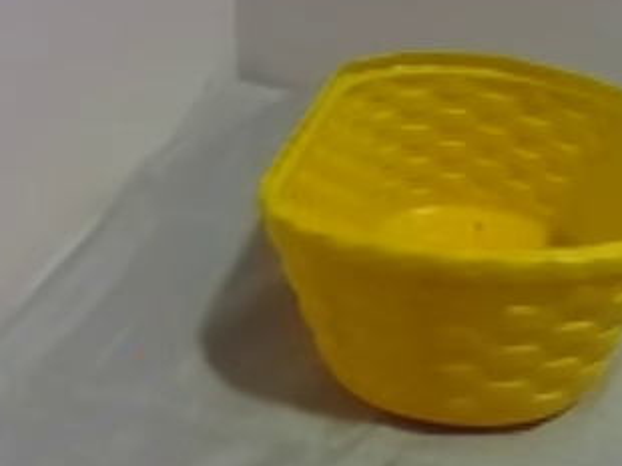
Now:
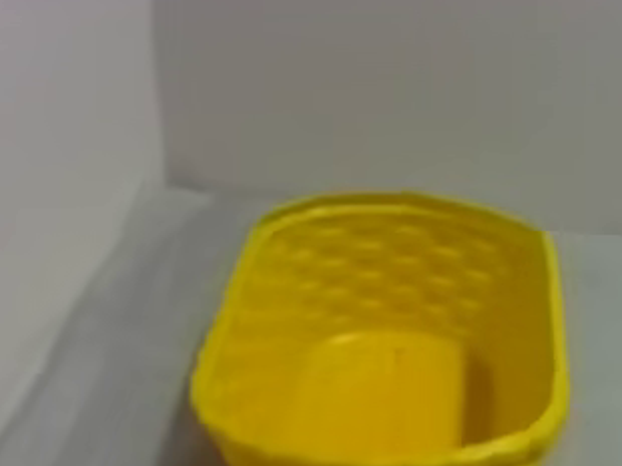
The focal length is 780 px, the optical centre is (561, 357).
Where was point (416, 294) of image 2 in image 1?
[500, 168]
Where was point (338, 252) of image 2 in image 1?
[421, 114]
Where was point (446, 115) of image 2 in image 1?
[533, 16]
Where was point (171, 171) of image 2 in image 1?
[243, 69]
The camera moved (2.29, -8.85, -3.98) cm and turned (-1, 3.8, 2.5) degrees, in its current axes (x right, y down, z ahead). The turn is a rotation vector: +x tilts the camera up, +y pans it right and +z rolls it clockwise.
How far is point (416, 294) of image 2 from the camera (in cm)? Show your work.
In image 1: (500, 168)
Lens distortion: small
Without the rotation = (500, 168) rotated by (1, -3.8, -2.5) degrees = (439, 156)
Parallax in y = 156 - 294 = -138 px
Pixels from centre = 156 - 357 = -201 px
Depth = (focal length * move down - pixels from centre * move ahead) / parallax = (780 * (-8.85) - (-201) * (-3.98)) / (-138) = (-6903 - 799.98) / (-138) = -7702.98 / (-138) = 55.8 cm
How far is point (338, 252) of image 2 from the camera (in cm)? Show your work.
In image 1: (421, 114)
Lens distortion: too large to triangulate
Depth by eye ≈ 51.1 cm
